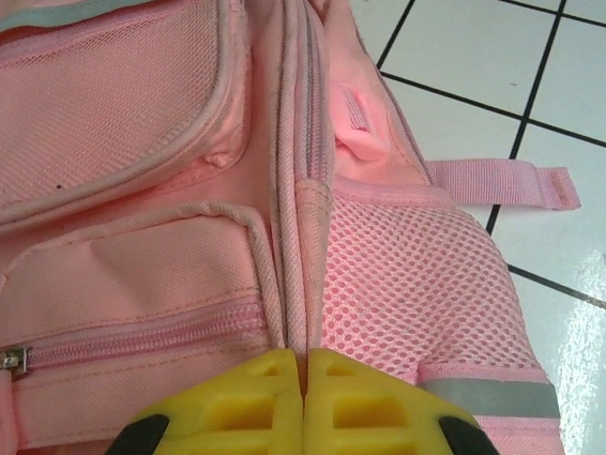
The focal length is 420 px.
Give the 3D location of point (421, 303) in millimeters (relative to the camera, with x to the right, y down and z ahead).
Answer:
(37, 24, 134)

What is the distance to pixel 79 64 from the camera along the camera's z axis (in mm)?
173

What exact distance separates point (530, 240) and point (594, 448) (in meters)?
0.102

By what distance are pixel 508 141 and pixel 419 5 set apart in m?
0.128

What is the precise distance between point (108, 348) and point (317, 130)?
8.8 centimetres

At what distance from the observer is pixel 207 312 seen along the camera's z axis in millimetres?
109

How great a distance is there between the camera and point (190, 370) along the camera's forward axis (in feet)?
0.353

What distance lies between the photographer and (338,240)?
0.139 metres

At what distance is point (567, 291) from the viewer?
22.5cm

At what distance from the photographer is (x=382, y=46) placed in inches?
11.68

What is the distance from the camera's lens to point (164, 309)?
0.114m

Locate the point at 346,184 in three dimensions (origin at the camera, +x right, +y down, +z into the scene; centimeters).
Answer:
(1.6, -1.6, 15.8)

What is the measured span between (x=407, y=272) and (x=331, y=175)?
0.041m

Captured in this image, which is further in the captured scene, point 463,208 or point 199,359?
point 463,208

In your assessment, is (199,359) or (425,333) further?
(425,333)

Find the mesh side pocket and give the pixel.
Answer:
(411, 271)

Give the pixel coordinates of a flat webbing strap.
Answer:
[497, 180]

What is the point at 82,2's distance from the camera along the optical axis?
185mm

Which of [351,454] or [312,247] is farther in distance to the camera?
[312,247]
